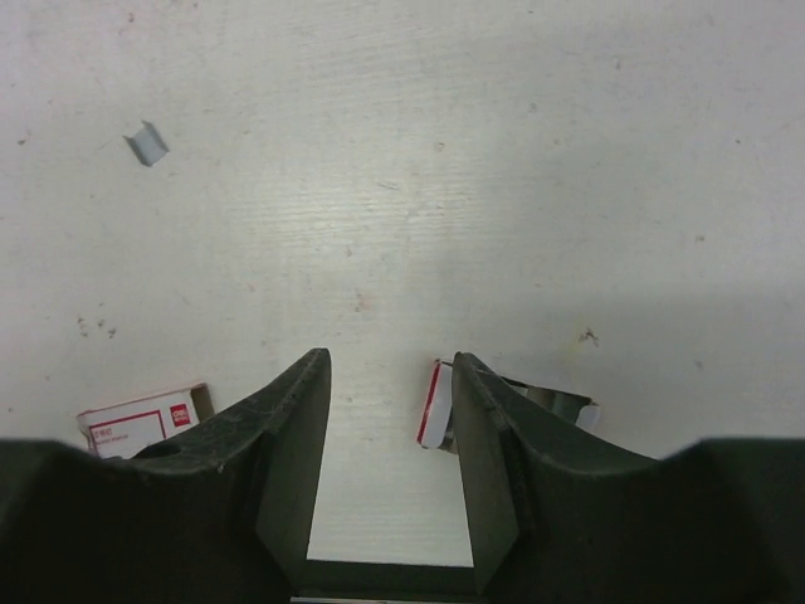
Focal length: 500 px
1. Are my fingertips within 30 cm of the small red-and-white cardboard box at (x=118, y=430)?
yes
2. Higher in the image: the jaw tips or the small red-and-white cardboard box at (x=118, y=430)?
the jaw tips
